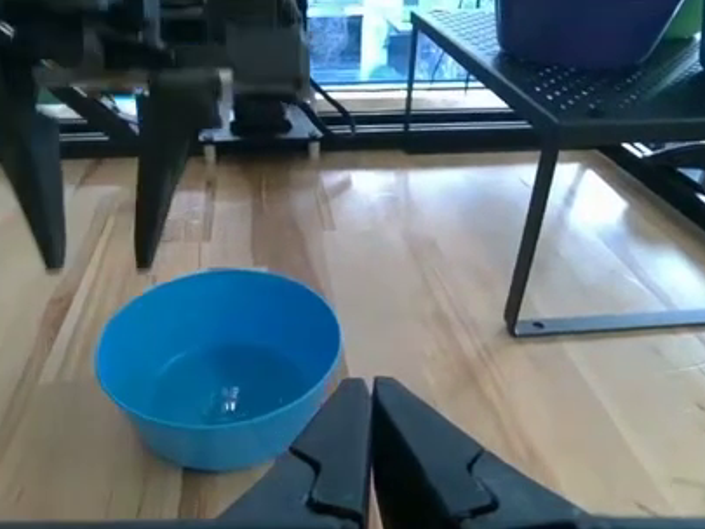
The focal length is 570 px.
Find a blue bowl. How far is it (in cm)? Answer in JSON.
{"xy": [218, 348], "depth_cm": 32.5}
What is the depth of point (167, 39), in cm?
23.3
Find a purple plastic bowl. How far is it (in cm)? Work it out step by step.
Location: (590, 30)
Edges: (498, 29), (665, 29)
Apparent size = 665 - 498 = 167 px
Physical size ≈ 10.0 cm
Depth = focal length × physical size / apparent size = 570 × 10.0 / 167 = 34.1 cm
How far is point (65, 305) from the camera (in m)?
0.378
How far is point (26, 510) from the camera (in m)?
0.253
